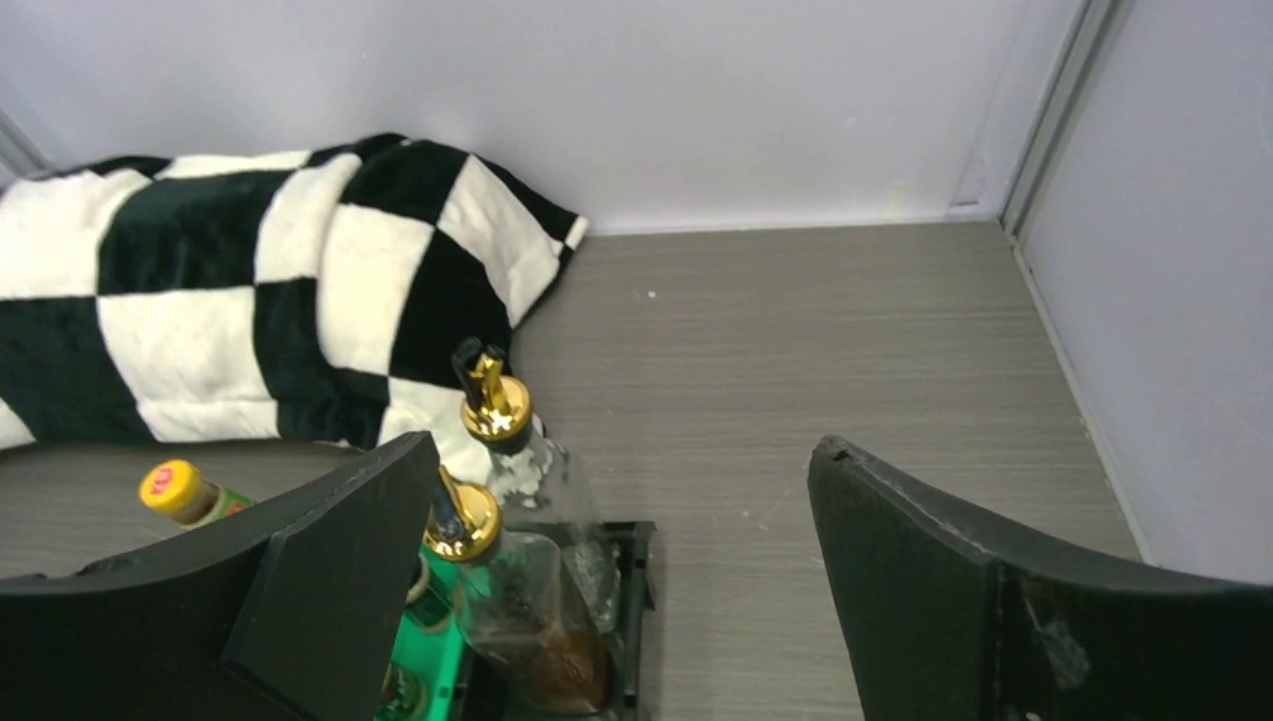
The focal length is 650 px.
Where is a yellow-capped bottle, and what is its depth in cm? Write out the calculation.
Location: (183, 496)
Edges: (178, 523), (205, 478)
Span in the image = √((205 - 178)² + (523 - 478)²) = 52 px
Physical span ≈ 3.3 cm
Distance = focal length × physical span / span in the image = 650 × 3.3 / 52 = 41.2 cm
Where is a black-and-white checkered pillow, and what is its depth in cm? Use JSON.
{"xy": [245, 296], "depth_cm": 55.1}
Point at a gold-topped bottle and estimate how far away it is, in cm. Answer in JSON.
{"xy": [536, 481], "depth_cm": 34.6}
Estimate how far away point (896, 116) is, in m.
0.681
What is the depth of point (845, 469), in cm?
12.4
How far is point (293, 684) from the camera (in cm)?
8.8
